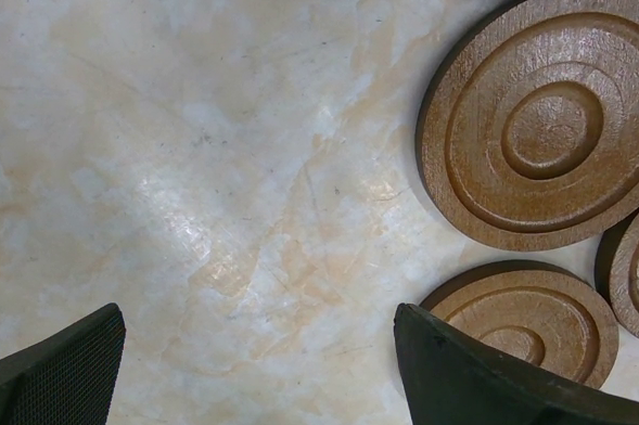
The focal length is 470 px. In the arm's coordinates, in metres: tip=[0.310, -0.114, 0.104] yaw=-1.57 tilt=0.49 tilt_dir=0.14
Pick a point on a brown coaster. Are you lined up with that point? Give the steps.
Brown coaster: pixel (516, 304)
Spot straight below the gripper: (271, 227)
Error right in the picture ~ 0.124 m
Error up in the picture ~ -0.035 m
Picture right, in the arm's axes = (cos(yaw), sin(yaw)) = (cos(-1.57), sin(-1.57)) = (0.001, -1.000)
Picture up, in the arm's axes = (-sin(yaw), cos(yaw)) = (1.000, 0.001)
Move = error right * picture right + error up * picture up = 0.124 * (0.001, -1.000) + (-0.035) * (1.000, 0.001) = (-0.035, -0.124) m
New position = tip + move = (0.310, -0.114) + (-0.035, -0.124) = (0.275, -0.238) m
Distance to move = sqrt((-0.035)**2 + (-0.124)**2) = 0.129 m
Lined up (within 0.02 m)? 0.129 >= 0.02, so no
